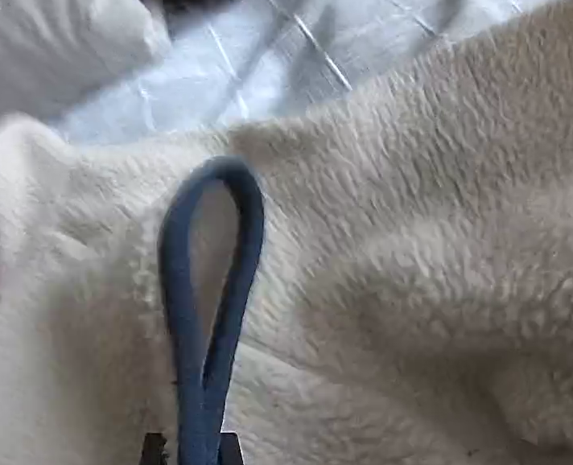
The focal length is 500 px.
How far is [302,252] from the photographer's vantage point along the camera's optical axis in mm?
208

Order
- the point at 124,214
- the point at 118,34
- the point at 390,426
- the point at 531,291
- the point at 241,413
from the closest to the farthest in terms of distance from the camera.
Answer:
the point at 531,291, the point at 390,426, the point at 241,413, the point at 124,214, the point at 118,34

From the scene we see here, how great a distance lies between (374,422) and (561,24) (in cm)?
17.2

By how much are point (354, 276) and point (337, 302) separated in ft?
0.038

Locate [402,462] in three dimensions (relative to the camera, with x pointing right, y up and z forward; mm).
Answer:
(35, -63, 128)

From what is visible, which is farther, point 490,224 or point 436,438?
point 490,224

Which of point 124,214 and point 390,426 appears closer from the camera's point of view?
point 390,426

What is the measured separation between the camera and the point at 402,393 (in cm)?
14.9

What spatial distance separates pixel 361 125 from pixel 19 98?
0.287 m

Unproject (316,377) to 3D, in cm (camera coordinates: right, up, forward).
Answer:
(1.1, -5.0, 16.9)

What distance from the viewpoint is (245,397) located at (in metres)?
0.174

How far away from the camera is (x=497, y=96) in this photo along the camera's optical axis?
0.185 m

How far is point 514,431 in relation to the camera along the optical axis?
120 millimetres

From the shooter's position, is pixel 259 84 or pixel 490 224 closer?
pixel 490 224

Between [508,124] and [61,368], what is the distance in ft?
0.733

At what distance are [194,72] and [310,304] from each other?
0.792ft

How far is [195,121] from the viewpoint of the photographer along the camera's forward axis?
0.330 meters

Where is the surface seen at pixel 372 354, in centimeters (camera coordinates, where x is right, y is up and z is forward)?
(3.0, -4.0, 16.3)

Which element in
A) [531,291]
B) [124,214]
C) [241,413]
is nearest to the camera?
[531,291]

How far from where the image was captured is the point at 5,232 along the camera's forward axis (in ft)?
0.883

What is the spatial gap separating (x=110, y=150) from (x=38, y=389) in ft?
0.475

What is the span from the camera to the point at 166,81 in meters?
0.357

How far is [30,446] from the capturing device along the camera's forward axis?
186mm
